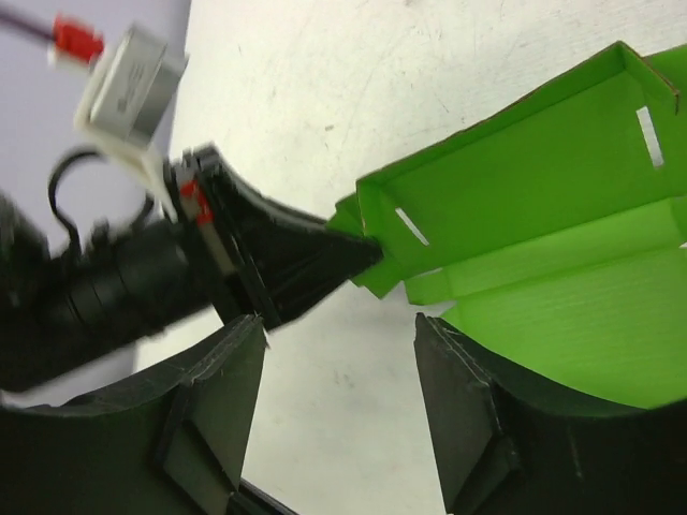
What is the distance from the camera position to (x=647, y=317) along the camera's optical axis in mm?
205

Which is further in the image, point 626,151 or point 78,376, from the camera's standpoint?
point 78,376

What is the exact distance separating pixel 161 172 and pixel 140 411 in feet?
0.49

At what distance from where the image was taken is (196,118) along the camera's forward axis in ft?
2.07

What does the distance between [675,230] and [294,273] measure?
193 millimetres

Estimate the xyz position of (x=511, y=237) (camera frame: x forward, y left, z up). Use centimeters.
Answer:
(25.0, -10.1, 1.1)

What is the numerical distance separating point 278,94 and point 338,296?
26.0 centimetres

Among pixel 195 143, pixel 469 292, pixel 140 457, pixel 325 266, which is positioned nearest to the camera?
pixel 140 457

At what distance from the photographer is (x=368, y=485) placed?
0.30 meters

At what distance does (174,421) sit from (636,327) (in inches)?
8.71

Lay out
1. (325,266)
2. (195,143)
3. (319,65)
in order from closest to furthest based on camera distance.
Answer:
(325,266) → (319,65) → (195,143)

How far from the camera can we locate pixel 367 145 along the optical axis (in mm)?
364

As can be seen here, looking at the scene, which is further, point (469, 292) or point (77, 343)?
point (469, 292)

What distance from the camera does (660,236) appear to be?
0.21m

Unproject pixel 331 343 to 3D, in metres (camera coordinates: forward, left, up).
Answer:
(0.353, 0.008, -0.073)

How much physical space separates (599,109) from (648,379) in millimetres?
129

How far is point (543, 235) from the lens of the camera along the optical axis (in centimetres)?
24.3

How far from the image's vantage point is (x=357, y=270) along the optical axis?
26.1 cm

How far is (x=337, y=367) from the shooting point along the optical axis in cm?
34.3

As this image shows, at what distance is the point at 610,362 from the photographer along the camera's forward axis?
0.696 feet

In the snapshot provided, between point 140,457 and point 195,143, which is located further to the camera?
point 195,143

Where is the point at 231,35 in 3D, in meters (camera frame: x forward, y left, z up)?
(0.595, 0.156, 0.313)

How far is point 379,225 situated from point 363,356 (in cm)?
13.0
